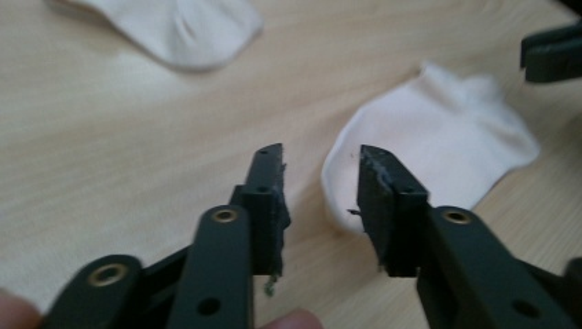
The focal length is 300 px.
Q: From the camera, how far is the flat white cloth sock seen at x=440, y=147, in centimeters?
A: 17.9 centimeters.
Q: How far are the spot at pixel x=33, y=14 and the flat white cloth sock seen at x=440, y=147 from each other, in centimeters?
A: 23.2 centimeters.
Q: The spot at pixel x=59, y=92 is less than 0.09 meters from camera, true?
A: No.
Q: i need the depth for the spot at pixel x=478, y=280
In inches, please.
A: 2.1 inches.
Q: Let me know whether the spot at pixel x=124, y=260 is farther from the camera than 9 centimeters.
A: No.
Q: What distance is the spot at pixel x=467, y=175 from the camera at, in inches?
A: 6.8 inches.
